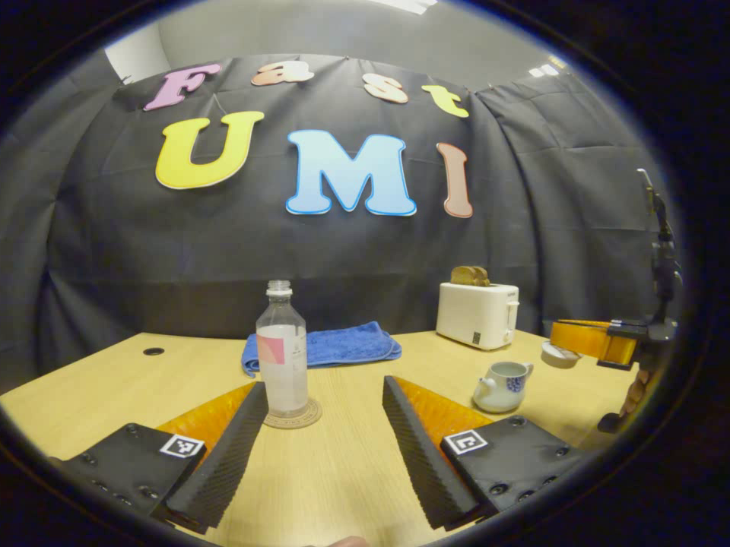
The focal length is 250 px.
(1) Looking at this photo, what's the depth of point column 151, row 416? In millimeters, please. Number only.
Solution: 185
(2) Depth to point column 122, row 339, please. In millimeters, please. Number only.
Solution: 455
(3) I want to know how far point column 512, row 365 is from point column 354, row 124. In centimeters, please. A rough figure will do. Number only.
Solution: 82
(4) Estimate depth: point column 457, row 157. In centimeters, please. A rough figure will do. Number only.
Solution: 79
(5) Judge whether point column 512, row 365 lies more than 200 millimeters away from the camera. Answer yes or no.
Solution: yes
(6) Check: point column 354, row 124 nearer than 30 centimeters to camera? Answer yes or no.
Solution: no
